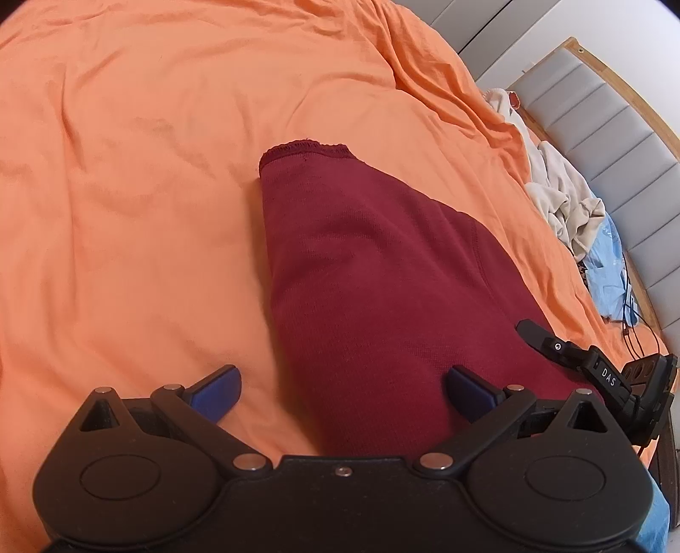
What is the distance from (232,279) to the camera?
0.18m

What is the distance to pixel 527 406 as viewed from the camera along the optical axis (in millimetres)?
80

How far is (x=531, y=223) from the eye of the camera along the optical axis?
46.3 centimetres

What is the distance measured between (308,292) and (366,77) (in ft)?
1.67

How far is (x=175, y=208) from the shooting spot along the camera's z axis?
0.582 feet

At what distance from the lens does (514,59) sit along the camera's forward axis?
139.4cm

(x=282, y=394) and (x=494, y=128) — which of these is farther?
(x=494, y=128)

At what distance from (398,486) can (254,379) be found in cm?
11.7

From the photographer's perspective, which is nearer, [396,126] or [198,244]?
[198,244]

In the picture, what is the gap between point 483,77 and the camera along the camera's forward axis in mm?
1592

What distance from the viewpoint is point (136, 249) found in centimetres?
15.2

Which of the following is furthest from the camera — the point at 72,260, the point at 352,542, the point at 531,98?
the point at 531,98

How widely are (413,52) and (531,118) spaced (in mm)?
920

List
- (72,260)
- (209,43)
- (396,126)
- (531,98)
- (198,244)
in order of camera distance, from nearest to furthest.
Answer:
1. (72,260)
2. (198,244)
3. (209,43)
4. (396,126)
5. (531,98)

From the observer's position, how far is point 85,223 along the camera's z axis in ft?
0.46

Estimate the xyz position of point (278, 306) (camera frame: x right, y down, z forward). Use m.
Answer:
(-0.034, 0.007, 0.164)

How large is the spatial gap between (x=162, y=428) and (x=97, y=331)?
3.05 inches

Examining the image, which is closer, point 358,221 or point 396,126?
point 358,221

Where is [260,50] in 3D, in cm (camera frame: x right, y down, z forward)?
(-11.5, -33.6, 33.4)

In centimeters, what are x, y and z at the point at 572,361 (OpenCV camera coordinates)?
(17.5, 5.2, 19.2)

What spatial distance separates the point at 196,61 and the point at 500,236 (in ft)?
1.53

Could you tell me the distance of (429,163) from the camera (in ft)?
1.36

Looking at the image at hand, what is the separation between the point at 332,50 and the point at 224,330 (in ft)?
1.83
